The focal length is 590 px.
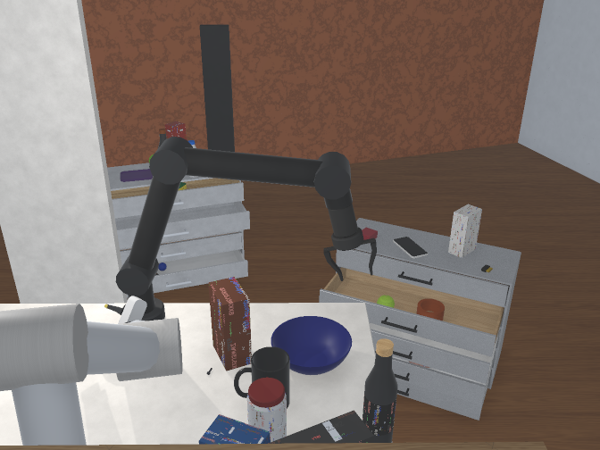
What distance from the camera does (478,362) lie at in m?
1.97

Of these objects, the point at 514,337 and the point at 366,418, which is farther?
the point at 514,337

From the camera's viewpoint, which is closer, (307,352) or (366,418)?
(366,418)

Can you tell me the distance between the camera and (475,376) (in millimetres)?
2000

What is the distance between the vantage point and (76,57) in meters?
2.09

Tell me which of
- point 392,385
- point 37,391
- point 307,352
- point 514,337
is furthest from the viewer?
point 514,337

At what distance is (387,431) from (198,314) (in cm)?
60.3

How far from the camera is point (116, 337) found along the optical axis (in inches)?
35.93

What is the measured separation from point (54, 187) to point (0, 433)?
1.34 m

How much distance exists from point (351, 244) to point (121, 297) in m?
1.54

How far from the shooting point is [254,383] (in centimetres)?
109.7

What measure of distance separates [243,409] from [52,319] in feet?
1.85

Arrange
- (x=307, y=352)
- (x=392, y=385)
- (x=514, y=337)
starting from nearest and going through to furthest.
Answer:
1. (x=392, y=385)
2. (x=307, y=352)
3. (x=514, y=337)

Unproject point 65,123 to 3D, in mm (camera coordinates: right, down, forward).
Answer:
(-871, -376, 2198)

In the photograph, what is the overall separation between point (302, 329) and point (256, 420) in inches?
13.76

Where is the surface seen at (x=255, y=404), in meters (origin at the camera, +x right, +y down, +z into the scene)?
(-0.080, 0.324, 1.064)

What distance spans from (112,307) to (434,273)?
1.24 meters

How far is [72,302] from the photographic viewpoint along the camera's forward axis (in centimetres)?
256.3

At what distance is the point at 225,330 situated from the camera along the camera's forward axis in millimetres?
1267

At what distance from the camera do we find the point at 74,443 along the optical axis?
81.1 cm

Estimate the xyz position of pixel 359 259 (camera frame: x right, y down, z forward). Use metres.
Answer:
(0.227, 0.132, 2.253)

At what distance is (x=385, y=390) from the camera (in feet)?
3.47
